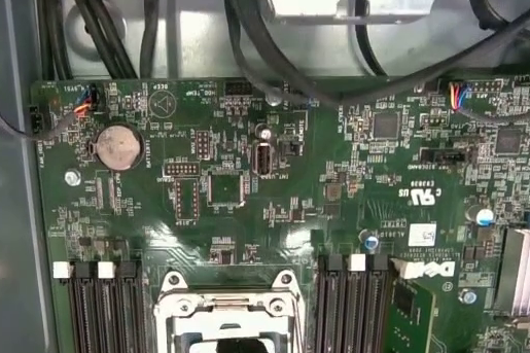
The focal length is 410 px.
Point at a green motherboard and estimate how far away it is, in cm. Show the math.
Position in the image: (210, 180)
Endpoints: (47, 249), (502, 253)
Apparent span = √((502 - 47)² + (253 - 249)²) = 455 px
Actual span ≈ 22.6 cm
Distance = focal length × actual span / apparent span = 410 × 22.6 / 455 = 20.4 cm
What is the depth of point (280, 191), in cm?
19.5
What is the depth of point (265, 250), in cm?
20.1
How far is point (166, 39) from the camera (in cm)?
19.3
